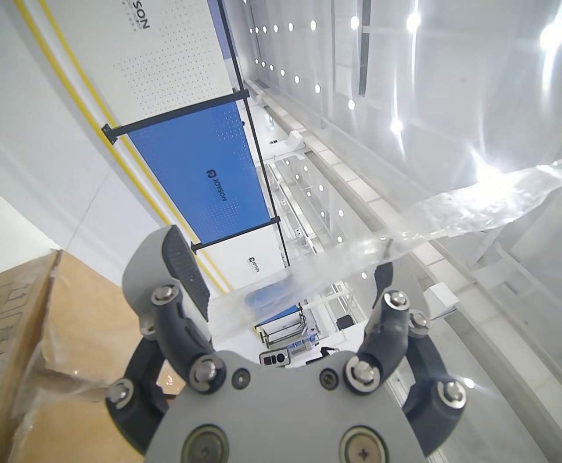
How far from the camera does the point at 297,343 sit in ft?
18.68

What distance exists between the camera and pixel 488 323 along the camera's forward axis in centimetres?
450.3

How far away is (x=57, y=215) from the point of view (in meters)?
0.97

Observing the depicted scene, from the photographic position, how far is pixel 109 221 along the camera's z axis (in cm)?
134.4

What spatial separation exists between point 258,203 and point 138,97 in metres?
1.44

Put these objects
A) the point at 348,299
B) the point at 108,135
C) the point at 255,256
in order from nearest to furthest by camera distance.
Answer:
the point at 108,135 < the point at 255,256 < the point at 348,299

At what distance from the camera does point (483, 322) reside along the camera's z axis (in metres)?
4.55

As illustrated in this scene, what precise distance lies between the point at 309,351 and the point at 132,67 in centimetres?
660.8

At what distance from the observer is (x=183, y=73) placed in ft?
4.97

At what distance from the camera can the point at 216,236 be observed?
264.0cm

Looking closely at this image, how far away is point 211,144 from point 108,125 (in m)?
0.82

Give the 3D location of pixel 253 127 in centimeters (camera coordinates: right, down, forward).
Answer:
(-30.8, -98.9, 197.5)

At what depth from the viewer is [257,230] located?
2773 millimetres

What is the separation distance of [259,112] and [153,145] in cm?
869.8

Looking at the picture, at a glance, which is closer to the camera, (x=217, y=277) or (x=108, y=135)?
(x=108, y=135)

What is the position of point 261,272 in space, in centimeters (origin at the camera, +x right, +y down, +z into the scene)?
(-38.0, 65.6, 335.7)

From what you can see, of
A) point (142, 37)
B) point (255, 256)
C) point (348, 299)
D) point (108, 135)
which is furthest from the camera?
point (348, 299)

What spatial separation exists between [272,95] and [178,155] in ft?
30.51

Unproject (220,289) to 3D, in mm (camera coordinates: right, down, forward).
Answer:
(-987, 881, 3155)

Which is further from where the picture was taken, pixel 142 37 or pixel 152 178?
pixel 152 178

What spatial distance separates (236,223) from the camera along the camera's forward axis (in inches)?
102.48

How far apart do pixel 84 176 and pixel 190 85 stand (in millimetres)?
1007

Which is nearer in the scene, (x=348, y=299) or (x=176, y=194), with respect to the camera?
(x=176, y=194)
